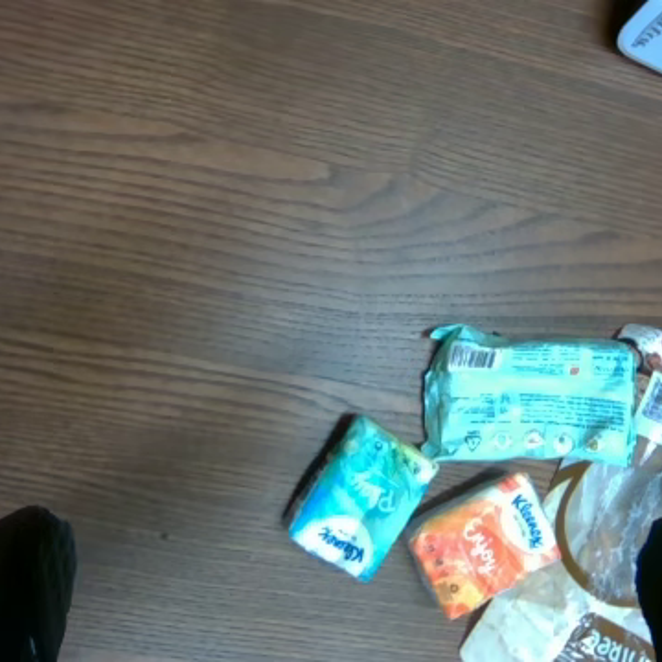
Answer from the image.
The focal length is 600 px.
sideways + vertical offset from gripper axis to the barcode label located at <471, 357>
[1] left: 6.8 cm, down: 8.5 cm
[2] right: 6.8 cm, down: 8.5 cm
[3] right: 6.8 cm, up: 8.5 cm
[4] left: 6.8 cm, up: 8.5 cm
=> 2
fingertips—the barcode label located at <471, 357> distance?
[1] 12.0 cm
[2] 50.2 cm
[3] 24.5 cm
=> 3
